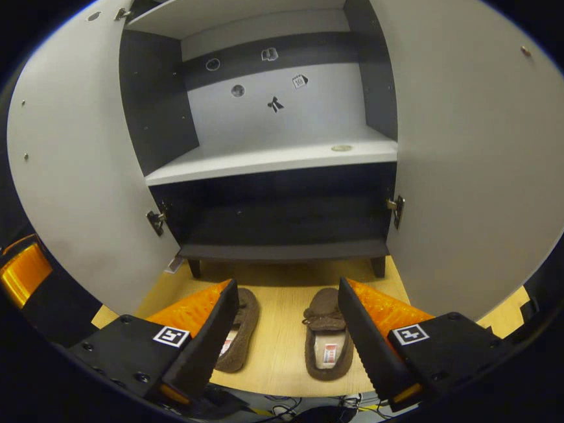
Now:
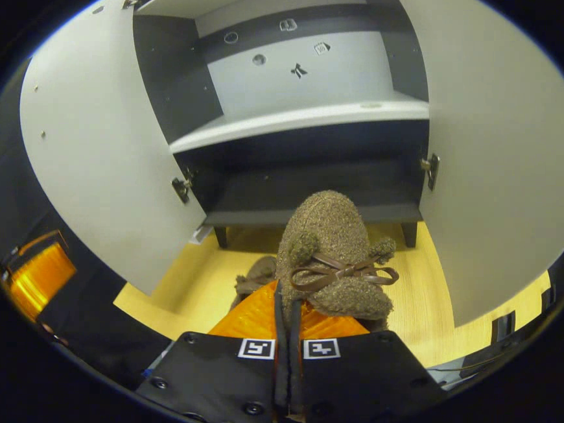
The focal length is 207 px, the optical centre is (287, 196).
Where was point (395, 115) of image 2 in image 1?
[364, 159]
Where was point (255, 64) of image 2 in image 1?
[234, 95]
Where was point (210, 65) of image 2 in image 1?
[190, 93]
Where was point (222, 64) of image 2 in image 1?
[201, 93]
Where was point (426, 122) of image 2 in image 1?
[394, 165]
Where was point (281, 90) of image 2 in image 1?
[256, 124]
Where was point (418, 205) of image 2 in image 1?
[385, 241]
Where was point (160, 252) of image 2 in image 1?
[136, 282]
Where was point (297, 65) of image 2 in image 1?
[274, 99]
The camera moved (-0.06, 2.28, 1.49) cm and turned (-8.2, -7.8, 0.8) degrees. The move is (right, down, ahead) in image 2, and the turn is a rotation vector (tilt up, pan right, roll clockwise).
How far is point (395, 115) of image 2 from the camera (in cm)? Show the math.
Same point in image 1: (364, 159)
Lens distortion: too large to triangulate
Estimated depth ≈ 22.6 cm
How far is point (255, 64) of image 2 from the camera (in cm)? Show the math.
Same point in image 1: (234, 95)
Lens distortion: too large to triangulate
Estimated depth ≈ 45.0 cm
